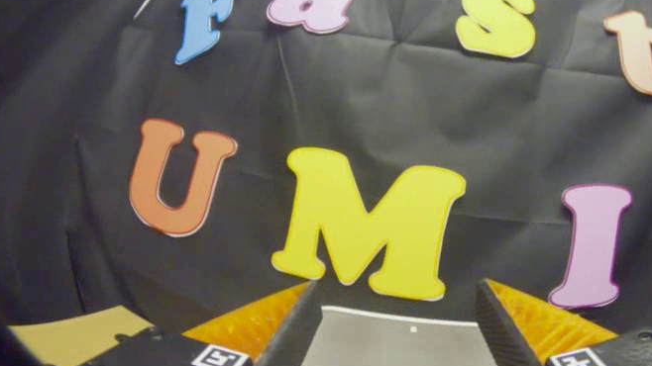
how far away is the surface at <461, 135> from the surface at <451, 265>
(a) 278 millimeters (b) 404 millimeters (c) 192 millimeters
Answer: (a) 278 millimeters
For this image, determine the depth of the surface at <255, 188>.
(a) 1128 millimeters (b) 651 millimeters
Answer: (b) 651 millimeters
Give me the range from the camera to the surface at <451, 265>.
(a) 152 millimeters (b) 976 millimeters (c) 283 millimeters (d) 525 millimeters
Answer: (d) 525 millimeters
The surface at <503, 329> closer than 60 millimeters to the lens?
(a) No (b) Yes
Answer: (a) No
If you measured straight from the surface at <647, 53> to the surface at <163, 45> with a ruler, what would you get?
(a) 662 millimeters (b) 333 millimeters (c) 1316 millimeters
Answer: (c) 1316 millimeters
